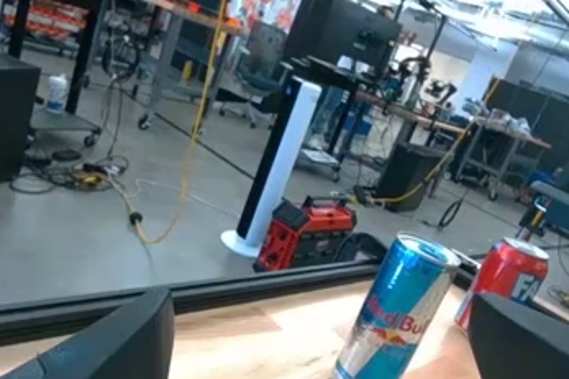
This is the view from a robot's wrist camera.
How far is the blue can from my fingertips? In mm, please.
297
